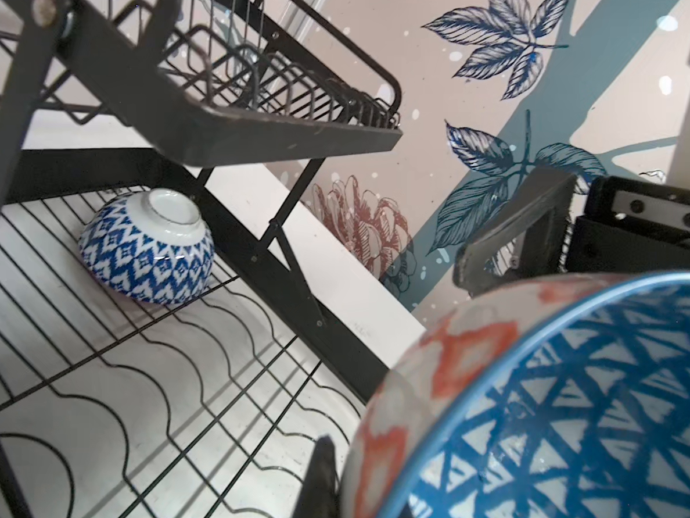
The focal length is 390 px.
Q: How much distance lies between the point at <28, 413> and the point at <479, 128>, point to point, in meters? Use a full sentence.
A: The actual distance between the point at <28, 413> and the point at <479, 128> is close to 0.645 m.
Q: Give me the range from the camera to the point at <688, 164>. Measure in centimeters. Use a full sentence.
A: The z-distance from the camera to the point at <688, 164> is 15.9 cm.
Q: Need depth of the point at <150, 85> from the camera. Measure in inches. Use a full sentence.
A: The estimated depth of the point at <150, 85> from the camera is 4.0 in.
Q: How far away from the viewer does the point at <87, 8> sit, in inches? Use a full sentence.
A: The range from the camera to the point at <87, 8> is 4.0 in.
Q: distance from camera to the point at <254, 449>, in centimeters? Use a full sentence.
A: From the viewpoint of this photo, the point at <254, 449> is 30.6 cm away.
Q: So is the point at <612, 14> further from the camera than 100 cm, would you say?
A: no
